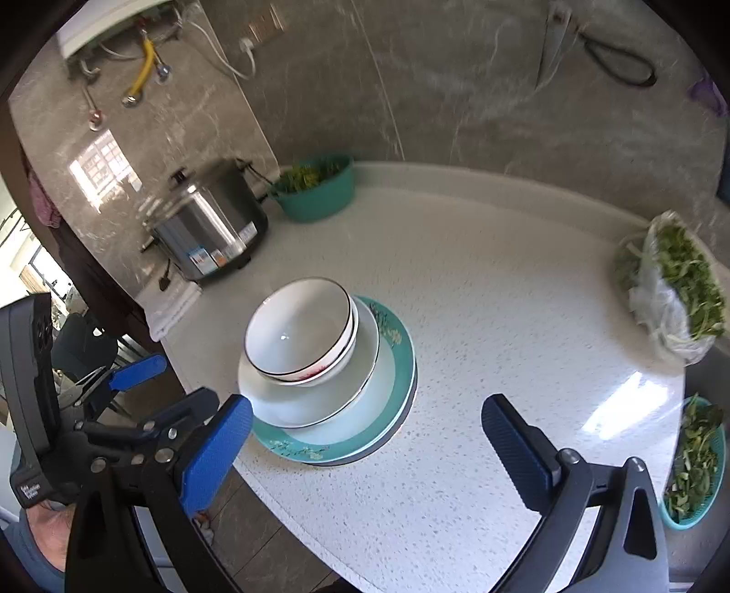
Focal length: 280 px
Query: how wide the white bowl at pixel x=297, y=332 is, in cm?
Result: about 11.3 cm
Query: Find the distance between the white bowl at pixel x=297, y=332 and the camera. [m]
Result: about 0.287 m
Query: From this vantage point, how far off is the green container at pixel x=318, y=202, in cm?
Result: about 51.6 cm
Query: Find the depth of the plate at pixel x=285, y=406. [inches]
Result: about 9.6 in
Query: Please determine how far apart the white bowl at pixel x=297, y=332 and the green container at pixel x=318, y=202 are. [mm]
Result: about 336 mm
